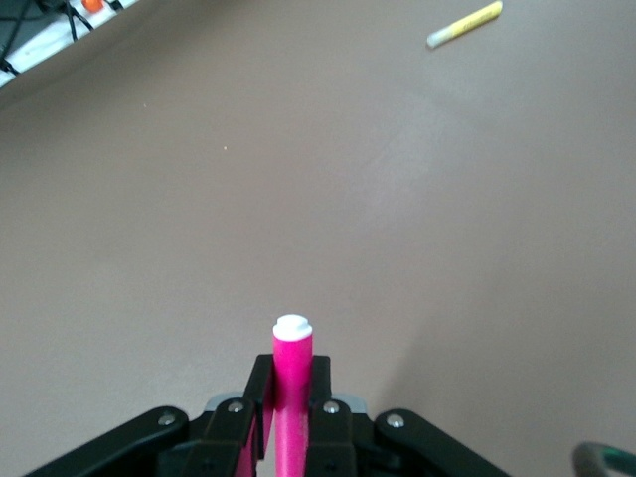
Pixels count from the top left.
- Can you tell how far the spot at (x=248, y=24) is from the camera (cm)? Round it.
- The depth is 56 centimeters.
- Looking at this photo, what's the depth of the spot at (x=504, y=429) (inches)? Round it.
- Approximately 13 inches.
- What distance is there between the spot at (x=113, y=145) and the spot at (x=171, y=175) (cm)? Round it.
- About 9 centimeters, straight-line.
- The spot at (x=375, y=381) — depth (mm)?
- I'd say 354 millimeters.
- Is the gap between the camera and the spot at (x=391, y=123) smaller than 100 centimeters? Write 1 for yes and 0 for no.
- 1
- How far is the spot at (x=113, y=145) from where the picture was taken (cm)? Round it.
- Somewhere near 47 centimeters.
